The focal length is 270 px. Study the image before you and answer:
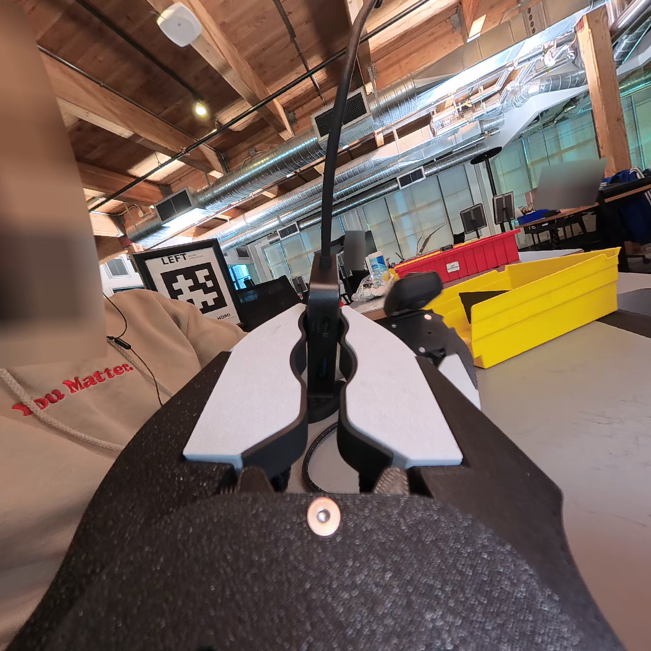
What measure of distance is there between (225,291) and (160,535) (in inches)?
36.53

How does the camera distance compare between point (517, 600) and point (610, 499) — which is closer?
point (517, 600)

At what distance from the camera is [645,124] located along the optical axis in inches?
170.21

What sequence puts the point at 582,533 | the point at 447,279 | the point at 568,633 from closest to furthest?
the point at 568,633
the point at 582,533
the point at 447,279

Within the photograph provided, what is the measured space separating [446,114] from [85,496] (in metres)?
6.41

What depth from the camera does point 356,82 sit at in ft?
12.27

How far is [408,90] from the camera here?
3134mm

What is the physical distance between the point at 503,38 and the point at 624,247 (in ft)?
8.34

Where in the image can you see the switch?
(323,317)

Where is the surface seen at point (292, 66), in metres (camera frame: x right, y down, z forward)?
(-0.391, -3.065, 3.234)

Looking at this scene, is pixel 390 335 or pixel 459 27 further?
pixel 459 27

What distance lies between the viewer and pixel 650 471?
7.62 inches

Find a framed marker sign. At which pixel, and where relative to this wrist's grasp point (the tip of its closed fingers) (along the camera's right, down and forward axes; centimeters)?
[190,281], offset (-41.6, -12.6, 69.9)

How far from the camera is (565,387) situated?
1.027 feet

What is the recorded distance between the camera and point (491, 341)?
1.315 feet

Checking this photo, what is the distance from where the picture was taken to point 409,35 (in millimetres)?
3375

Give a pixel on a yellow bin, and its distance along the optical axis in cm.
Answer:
(535, 310), 41.0 cm

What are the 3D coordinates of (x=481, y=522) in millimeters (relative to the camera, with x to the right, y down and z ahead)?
(30, 38, 52)

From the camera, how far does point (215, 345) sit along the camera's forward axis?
0.50 meters

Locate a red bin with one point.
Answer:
[468,255]

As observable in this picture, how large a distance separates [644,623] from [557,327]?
0.39m
